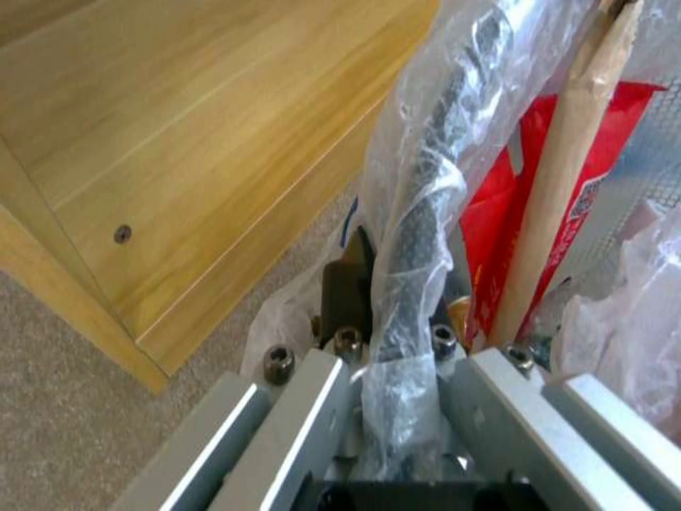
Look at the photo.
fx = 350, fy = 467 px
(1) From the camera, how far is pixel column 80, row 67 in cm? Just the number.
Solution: 34.4
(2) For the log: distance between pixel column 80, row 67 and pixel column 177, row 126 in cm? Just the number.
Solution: 11.5
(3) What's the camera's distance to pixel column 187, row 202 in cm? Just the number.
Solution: 30.5
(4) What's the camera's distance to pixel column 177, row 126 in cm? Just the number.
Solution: 33.2
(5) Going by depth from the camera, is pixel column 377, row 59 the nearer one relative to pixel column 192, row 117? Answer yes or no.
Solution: No.
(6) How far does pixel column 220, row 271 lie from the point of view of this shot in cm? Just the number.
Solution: 30.3
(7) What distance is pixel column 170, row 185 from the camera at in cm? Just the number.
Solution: 30.8
